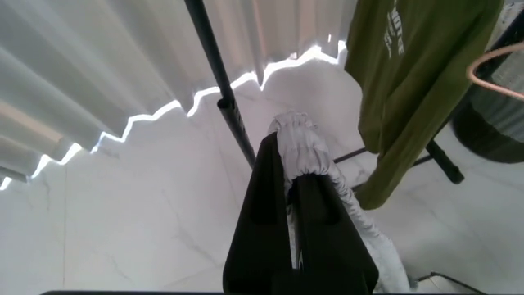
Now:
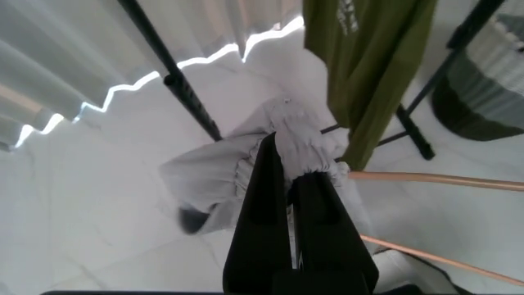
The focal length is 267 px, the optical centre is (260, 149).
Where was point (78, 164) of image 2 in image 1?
[95, 194]
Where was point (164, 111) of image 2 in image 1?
[183, 139]
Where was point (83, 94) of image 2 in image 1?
[103, 124]
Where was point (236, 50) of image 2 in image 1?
[254, 79]
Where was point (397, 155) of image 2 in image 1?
[424, 179]
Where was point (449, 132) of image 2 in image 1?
[475, 155]
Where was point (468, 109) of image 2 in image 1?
[496, 131]
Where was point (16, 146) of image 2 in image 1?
[33, 176]
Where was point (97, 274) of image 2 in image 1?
out of view
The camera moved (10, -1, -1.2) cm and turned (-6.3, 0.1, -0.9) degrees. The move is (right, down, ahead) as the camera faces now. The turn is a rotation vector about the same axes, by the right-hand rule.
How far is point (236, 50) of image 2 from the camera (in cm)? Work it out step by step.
Same point in image 1: (254, 79)
Lens distortion: small
Corrected for the turn = (254, 79) rotated by (6.3, -0.1, 0.9) degrees = (255, 46)
Shift in x = 255 - 236 = 19 px
Pixels from centre = 255 - 260 = -5 px
Depth = (focal length * move right - pixels from centre * move ahead) / shift = (267 * 10 - (-5) * (-1.2)) / 19 = (2670 - 6) / 19 = 2664 / 19 = 140.2 cm
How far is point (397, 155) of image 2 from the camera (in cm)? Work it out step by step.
Same point in image 1: (424, 179)
Lens distortion: small
Corrected for the turn = (424, 179) rotated by (6.3, -0.1, 0.9) degrees = (422, 152)
Shift in x = 422 - 397 = 25 px
Pixels from centre = 422 - 260 = 162 px
Depth = (focal length * move right - pixels from centre * move ahead) / shift = (267 * 10 - 162 * (-1.2)) / 25 = (2670 - (-194.4)) / 25 = 2864.4 / 25 = 114.6 cm
